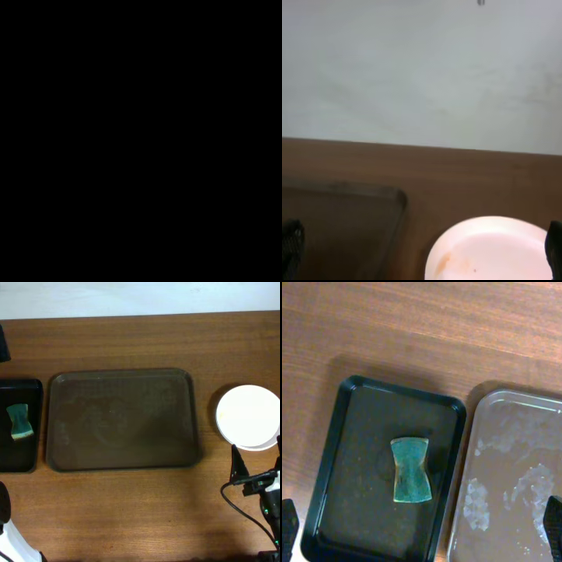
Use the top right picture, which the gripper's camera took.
1. How far do you have to raise or lower the gripper, in its own frame, to point straight at the top plate at pixel [496, 249] (cm)? Answer in JSON. Use signs: + is down.
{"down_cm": 20.3}
2. Looking at the image, is the top plate at pixel [496, 249] situated on the gripper's left or right? Answer in JSON.
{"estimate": "right"}
3. How far should the end effector advance along its axis to be level with the top plate at pixel [496, 249] (cm)? Answer in JSON.
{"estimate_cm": 17.4}
